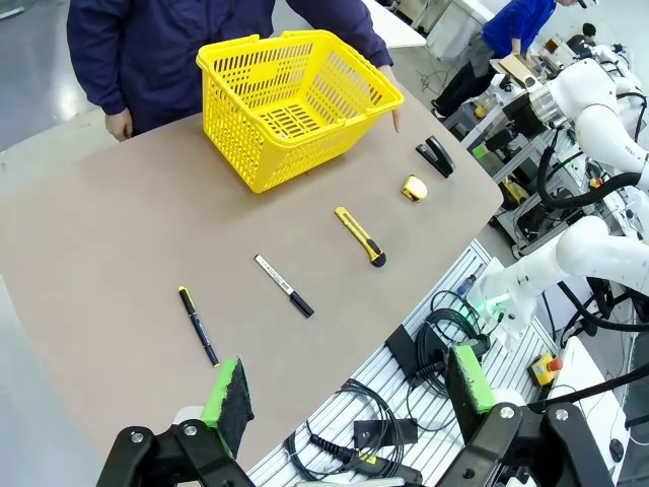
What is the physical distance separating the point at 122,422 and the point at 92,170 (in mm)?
431

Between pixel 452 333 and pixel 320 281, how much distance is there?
0.456 meters

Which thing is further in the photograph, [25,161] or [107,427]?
[25,161]

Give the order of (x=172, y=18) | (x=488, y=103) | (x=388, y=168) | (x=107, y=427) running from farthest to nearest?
1. (x=488, y=103)
2. (x=388, y=168)
3. (x=172, y=18)
4. (x=107, y=427)

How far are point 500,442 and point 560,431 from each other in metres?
0.019

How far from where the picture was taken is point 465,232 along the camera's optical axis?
880mm

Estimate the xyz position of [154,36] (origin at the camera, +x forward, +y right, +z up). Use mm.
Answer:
(588, -333, 415)

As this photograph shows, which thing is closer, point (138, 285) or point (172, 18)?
point (138, 285)

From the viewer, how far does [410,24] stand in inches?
165.98

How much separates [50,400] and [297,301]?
19.65 inches

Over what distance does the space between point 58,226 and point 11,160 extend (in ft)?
4.631

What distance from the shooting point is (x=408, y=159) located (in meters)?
0.925

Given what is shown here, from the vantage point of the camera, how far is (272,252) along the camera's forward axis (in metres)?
0.641

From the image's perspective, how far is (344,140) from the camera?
0.716 metres

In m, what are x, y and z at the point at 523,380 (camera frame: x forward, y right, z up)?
(0.932, 0.597, -0.399)

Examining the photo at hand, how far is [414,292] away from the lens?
0.722 meters

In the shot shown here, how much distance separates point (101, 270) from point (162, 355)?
0.543 feet

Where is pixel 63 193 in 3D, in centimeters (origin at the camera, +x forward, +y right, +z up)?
(52.4, -45.2, 9.3)

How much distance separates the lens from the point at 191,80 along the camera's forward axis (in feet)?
2.376

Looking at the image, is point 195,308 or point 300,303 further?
point 300,303

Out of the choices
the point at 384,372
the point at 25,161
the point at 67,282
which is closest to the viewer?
the point at 67,282

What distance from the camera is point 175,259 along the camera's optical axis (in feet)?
1.846

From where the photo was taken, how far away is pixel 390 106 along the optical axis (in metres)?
0.663
